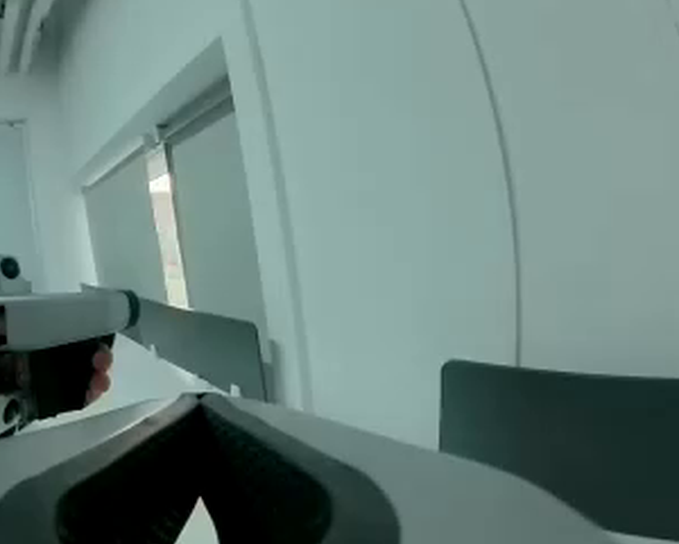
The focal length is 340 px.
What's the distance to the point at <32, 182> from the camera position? About 1.59 meters from the camera.
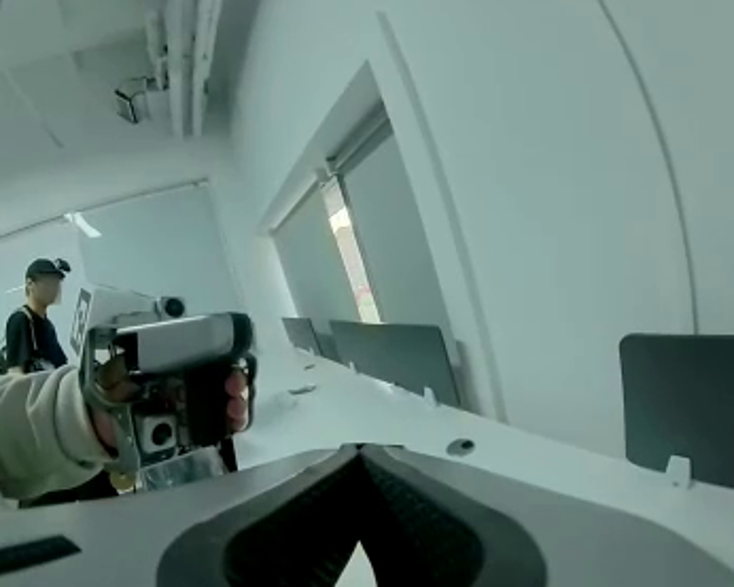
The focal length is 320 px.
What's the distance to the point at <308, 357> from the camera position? About 1.86 meters from the camera.
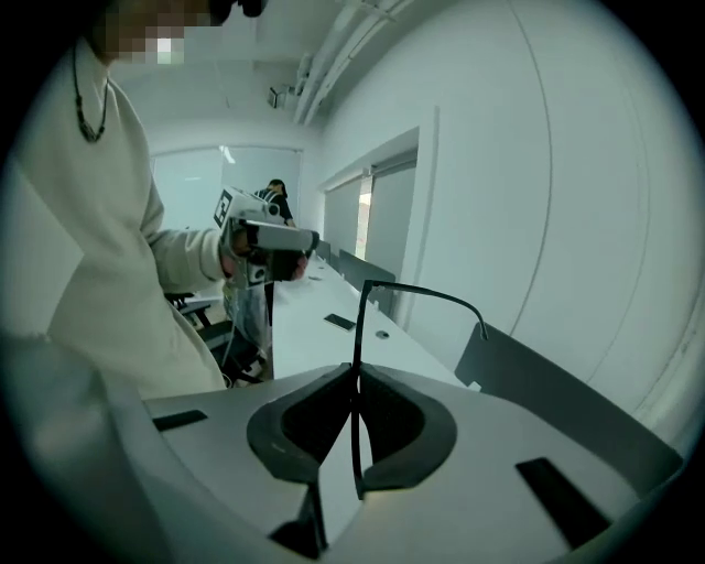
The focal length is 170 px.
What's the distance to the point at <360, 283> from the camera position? About 1.12 meters from the camera.
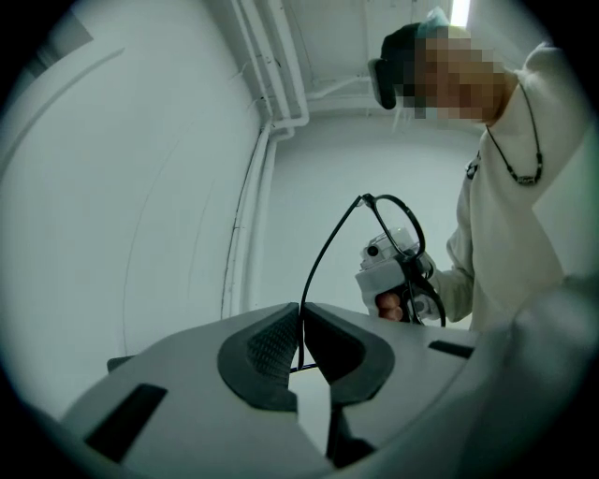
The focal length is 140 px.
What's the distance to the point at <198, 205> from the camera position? About 0.61 meters from the camera.
